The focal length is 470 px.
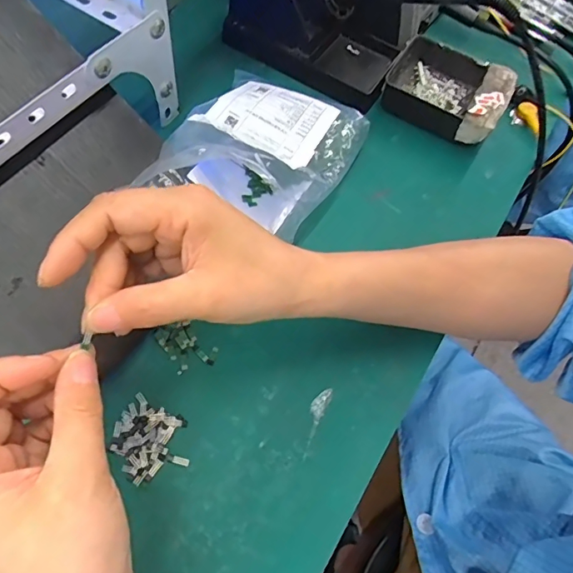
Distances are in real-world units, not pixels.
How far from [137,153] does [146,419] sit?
0.576 ft

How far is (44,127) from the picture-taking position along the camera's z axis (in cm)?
27.1

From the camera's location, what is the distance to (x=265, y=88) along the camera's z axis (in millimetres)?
358

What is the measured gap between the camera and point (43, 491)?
0.579 feet

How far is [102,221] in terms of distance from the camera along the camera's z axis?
201 mm

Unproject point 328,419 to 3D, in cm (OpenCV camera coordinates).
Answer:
(2.6, 8.3, 29.2)

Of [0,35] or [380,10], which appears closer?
[0,35]

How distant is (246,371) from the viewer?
29.9 centimetres

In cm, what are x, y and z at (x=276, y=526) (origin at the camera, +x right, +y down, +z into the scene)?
(-0.5, 13.5, 26.2)

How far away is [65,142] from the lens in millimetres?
298

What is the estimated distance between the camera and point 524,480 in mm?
450

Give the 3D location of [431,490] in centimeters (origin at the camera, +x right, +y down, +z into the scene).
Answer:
(14.7, 20.7, 47.1)

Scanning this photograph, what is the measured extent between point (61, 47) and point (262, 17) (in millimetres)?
170

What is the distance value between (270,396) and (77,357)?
4.88 inches

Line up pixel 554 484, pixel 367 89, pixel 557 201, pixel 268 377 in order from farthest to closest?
pixel 557 201 > pixel 554 484 > pixel 367 89 > pixel 268 377

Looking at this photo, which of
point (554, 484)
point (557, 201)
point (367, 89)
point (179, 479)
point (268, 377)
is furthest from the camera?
point (557, 201)

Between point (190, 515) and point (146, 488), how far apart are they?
29mm

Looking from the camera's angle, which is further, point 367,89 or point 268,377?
point 367,89

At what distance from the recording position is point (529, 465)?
464 mm

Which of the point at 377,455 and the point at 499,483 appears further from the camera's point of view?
the point at 499,483

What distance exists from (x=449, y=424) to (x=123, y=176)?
16.20 inches

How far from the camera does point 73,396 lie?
0.198 meters

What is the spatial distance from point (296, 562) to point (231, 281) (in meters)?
0.163
